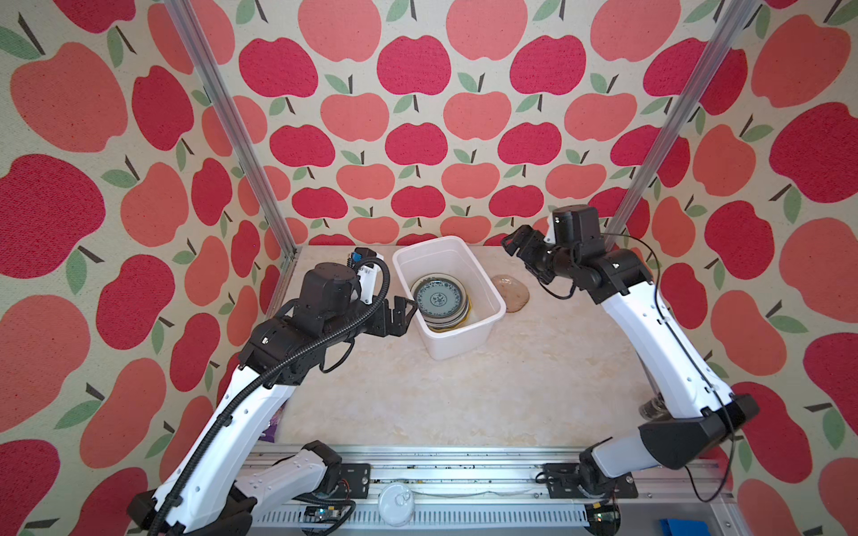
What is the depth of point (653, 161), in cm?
96.6
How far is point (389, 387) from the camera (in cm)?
90.8
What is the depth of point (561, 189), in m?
1.088
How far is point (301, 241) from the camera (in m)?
1.256
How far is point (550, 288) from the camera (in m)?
1.124
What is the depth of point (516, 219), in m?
1.184
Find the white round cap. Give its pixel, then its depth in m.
(396, 500), 0.682 m
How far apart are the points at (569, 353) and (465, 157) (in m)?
0.670
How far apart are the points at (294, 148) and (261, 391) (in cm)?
80.1
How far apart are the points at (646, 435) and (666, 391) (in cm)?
8.2
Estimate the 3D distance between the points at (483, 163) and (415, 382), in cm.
69.1
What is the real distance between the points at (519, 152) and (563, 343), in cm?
59.8
